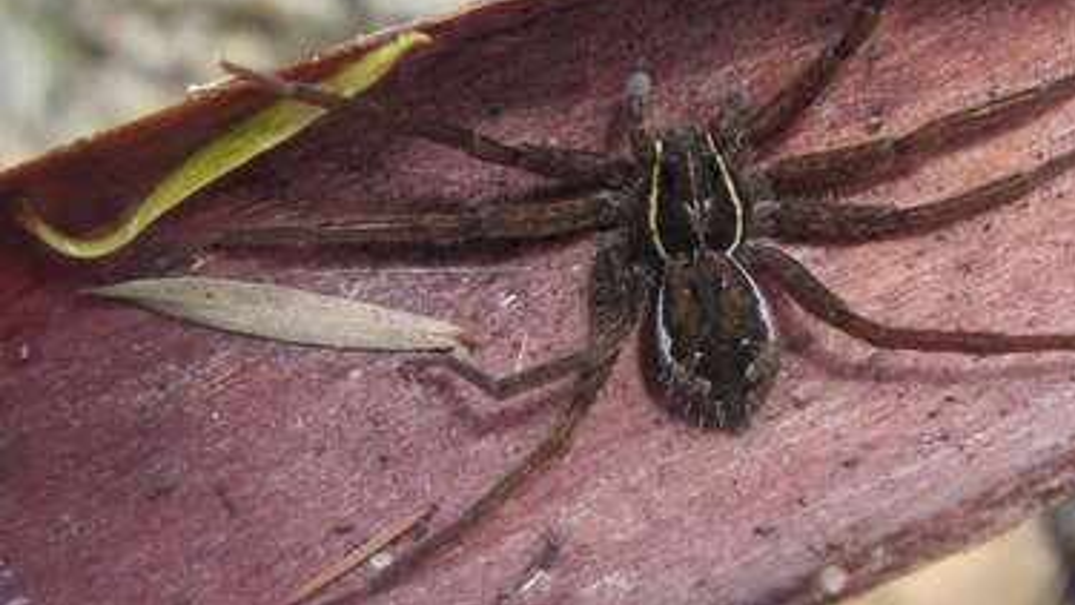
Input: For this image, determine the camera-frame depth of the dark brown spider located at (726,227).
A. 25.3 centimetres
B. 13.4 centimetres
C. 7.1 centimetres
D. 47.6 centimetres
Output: B.
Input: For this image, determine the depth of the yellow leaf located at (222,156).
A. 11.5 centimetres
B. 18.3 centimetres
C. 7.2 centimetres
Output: A.
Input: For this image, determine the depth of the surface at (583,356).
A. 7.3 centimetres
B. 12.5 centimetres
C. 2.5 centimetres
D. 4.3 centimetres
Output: B.
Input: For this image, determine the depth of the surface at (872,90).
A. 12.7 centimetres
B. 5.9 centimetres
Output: A.
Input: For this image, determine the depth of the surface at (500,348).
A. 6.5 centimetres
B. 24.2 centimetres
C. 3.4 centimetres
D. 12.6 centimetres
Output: D.
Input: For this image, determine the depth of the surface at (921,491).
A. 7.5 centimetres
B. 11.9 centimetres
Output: B.
